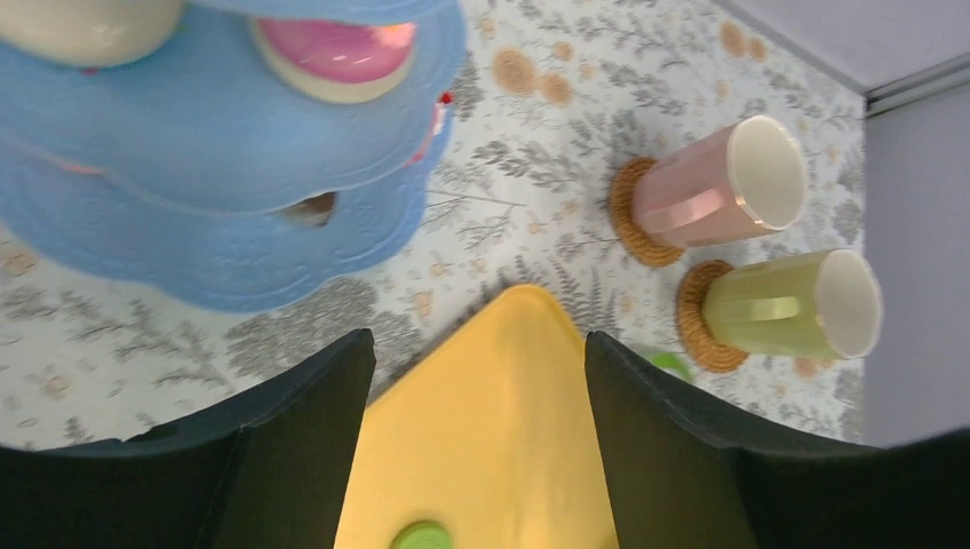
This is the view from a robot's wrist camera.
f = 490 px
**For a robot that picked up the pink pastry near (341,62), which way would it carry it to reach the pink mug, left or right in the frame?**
Right.

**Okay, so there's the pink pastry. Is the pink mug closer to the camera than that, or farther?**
Farther.

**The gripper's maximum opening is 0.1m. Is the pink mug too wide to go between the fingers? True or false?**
False.

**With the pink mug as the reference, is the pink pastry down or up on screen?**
Up.

